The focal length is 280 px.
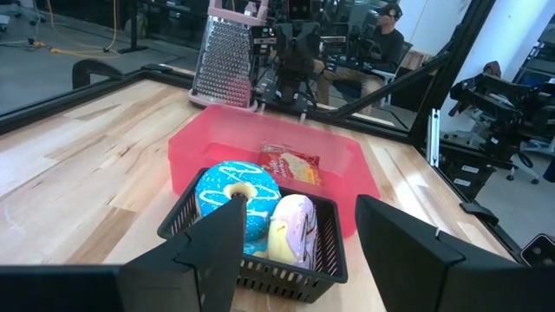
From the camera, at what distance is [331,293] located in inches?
10.81

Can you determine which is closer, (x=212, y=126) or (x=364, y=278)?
(x=364, y=278)

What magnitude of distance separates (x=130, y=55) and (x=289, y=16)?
14.961 feet

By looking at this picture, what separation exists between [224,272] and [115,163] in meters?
0.363

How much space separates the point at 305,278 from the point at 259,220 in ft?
0.214

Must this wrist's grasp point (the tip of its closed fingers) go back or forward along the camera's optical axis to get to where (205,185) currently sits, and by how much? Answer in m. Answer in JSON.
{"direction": "forward", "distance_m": 0.162}

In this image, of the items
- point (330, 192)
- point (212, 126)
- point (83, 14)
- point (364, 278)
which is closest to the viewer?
point (364, 278)

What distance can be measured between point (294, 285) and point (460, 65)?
2.221 feet

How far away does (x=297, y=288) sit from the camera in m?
0.247

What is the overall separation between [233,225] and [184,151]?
28.5 centimetres

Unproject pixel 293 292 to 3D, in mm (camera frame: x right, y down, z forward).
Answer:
(13, 120, 252)

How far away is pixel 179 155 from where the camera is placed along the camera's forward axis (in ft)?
1.125

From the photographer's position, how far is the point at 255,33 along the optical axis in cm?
54.7

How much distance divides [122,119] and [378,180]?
1.554ft

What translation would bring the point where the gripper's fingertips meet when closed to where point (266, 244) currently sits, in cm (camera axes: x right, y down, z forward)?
(-2.2, 6.1, 15.4)

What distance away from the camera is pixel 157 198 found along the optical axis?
0.333 meters

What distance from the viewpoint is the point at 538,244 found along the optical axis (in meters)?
0.371

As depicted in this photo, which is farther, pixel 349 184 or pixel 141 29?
pixel 141 29

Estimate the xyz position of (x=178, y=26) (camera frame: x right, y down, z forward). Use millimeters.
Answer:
(-1761, -2310, 4857)

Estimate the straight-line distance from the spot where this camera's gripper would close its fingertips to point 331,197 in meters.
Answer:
0.307

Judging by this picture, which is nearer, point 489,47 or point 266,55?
point 266,55

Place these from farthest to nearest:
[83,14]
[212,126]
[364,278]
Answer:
[83,14] → [212,126] → [364,278]

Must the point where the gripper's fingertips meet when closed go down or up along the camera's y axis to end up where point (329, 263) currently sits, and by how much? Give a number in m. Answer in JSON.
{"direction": "down", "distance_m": 0.074}

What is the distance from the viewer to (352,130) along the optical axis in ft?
2.466

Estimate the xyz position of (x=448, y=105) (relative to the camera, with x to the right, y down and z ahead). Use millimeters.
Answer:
(461, -146, 759)

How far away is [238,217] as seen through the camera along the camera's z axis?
8.7 centimetres

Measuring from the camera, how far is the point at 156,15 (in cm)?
478.4
